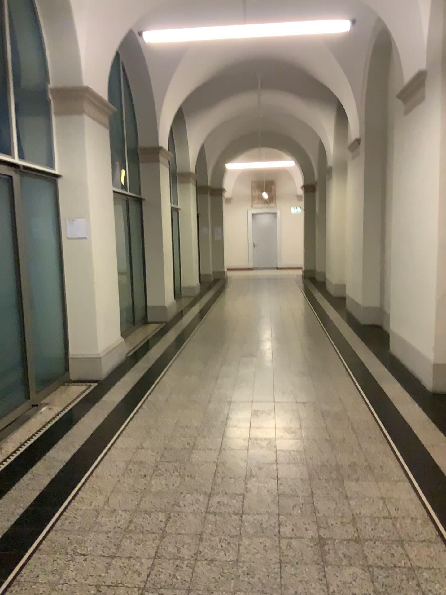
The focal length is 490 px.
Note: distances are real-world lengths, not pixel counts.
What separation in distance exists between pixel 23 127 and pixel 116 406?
2.66 meters

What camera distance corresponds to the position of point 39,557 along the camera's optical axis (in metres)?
2.38

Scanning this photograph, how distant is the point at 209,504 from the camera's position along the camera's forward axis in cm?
281

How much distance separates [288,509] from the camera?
274 centimetres

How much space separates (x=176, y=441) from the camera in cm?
366

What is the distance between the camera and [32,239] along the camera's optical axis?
481 centimetres

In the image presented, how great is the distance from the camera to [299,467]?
3.21 meters

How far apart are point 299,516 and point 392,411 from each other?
1736mm

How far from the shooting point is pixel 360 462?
3246 millimetres

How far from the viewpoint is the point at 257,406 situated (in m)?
4.35

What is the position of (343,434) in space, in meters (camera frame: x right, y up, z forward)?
(0.91, -1.07, 3.69)

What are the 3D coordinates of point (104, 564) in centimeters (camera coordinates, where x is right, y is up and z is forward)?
(-56, -129, 234)

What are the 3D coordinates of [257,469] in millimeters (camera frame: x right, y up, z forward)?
(232, -1154, 3201)

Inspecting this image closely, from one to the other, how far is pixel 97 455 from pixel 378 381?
9.18ft

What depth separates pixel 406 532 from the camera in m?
2.51

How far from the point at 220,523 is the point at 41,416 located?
2.20 metres

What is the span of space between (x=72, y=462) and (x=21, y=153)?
9.02 feet
